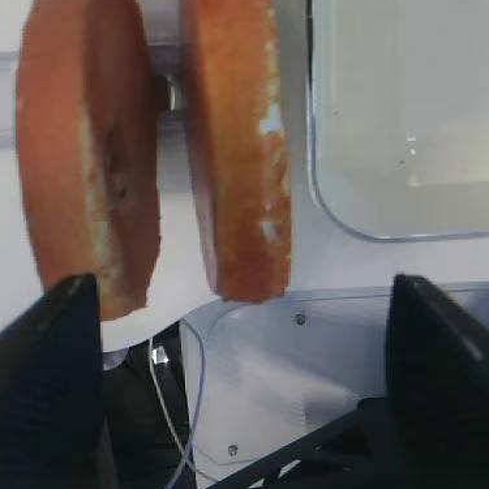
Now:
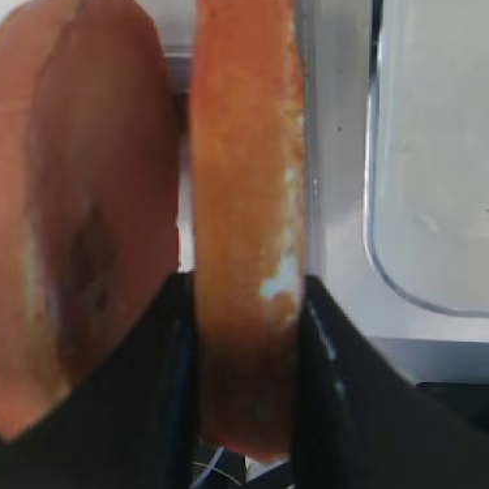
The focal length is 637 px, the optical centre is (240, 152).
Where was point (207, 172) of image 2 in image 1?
[213, 58]
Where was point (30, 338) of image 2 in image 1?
[86, 192]
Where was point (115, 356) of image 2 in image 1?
on the gripper
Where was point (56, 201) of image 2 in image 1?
[99, 98]
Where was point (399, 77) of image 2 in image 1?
[329, 57]
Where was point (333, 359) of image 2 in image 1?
on the gripper
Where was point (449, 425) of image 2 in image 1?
on the gripper
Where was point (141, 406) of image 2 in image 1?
on the gripper
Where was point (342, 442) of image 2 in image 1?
on the gripper
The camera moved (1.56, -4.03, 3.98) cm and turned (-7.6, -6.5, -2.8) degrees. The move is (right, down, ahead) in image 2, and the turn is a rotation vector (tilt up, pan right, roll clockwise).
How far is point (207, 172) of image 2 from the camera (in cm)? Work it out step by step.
Match in image 1: (213, 58)
Lens distortion: small
Without the rotation = (213, 58) rotated by (7.6, 6.5, 2.8) degrees = (293, -30)
Disparity in y = -30 - 172 = -202 px
Pixels from centre = -30 - 152 = -182 px
Depth = (focal length * move down - pixels from centre * move ahead) / disparity = (637 * (-4.03) - (-182) * 3.98) / (-202) = (-2567.11 - (-724.36)) / (-202) = -1842.75 / (-202) = 9.1 cm
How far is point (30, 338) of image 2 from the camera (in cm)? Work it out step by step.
Match in image 1: (86, 192)
Lens distortion: small
Without the rotation = (86, 192) rotated by (7.6, 6.5, 2.8) degrees = (161, 102)
Disparity in y = 102 - 338 = -236 px
Pixels from centre = 102 - 152 = -50 px
Depth = (focal length * move down - pixels from centre * move ahead) / disparity = (637 * (-4.03) - (-50) * 3.98) / (-236) = (-2567.11 - (-199)) / (-236) = -2368.11 / (-236) = 10.0 cm
